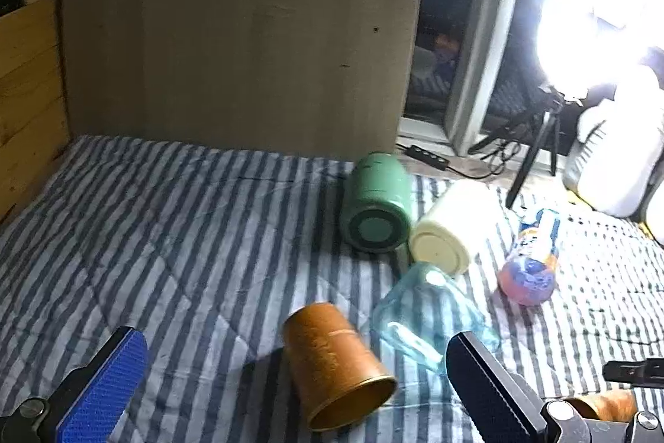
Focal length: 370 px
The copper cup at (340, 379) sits 22.6 cm from the camera.
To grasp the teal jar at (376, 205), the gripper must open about 7.2 cm.
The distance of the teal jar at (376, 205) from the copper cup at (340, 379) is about 18.7 cm.
